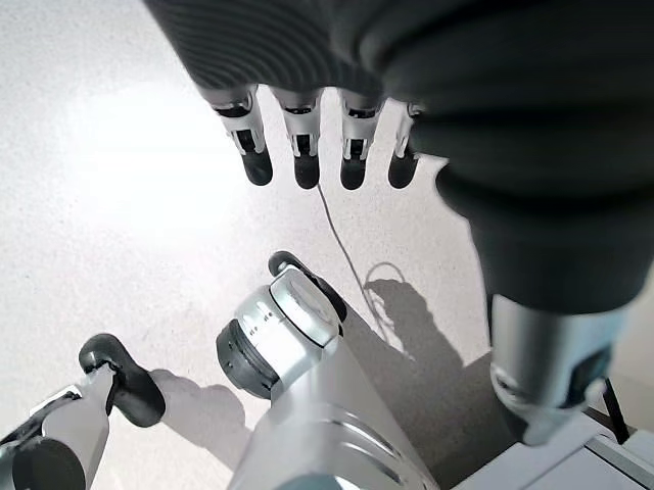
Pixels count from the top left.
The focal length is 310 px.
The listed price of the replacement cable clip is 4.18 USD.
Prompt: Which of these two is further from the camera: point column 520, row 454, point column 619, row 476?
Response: Point column 520, row 454.

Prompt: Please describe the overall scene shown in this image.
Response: The image shows a robotic hand with dark-tipped fingers extending from the top, above a pale speckled surface with a bright patch of light. White and black robot parts occupy the lower portion and cast shadows, while a thin cord-like line runs across the surface. A white object with straight edges is partly visible in the lower right corner.

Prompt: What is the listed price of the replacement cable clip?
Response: The listed price of the replacement cable clip is 4.18 USD.

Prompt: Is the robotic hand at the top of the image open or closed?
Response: The hand appears open, with its fingers extended and nothing held in them.

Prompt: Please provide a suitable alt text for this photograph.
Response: A robot's wrist camera looks past dark mechanical fingers toward white and black robot parts above a pale, brightly lit surface.

